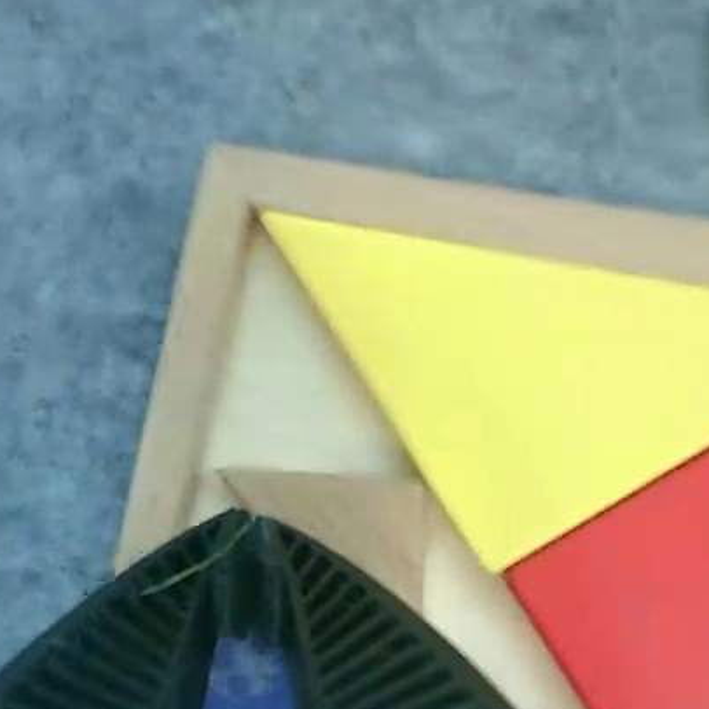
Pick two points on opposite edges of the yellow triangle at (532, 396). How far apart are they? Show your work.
True size ≈ 4.8 cm
Edges: (503, 570), (556, 262)
Size in the image = √((556 - 503)² + (570 - 262)²) = 313 px
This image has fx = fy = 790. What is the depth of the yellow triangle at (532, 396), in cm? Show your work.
Distance from the camera = focal length × true size / size in the image = 790 × 4.8 / 313 = 12.1 cm
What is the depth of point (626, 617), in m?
0.116
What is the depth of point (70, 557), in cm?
14.3
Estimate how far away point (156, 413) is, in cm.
13.2
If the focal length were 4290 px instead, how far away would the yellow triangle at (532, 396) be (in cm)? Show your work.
Distance from the camera = focal length × true size / size in the image = 4290 × 4.8 / 313 = 65.8 cm
